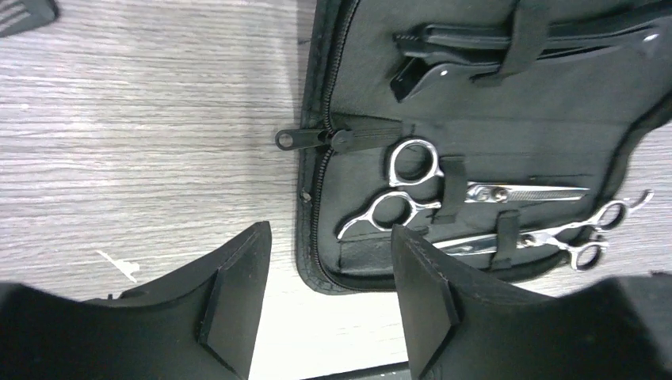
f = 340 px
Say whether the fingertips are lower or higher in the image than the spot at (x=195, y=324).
Higher
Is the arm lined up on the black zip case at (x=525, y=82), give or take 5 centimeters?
No
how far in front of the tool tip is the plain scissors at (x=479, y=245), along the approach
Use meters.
0.031 meters
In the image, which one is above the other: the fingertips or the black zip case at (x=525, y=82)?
The black zip case at (x=525, y=82)
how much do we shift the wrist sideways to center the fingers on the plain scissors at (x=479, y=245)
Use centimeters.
9.4 centimeters right
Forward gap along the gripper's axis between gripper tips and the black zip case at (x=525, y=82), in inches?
2.9 inches
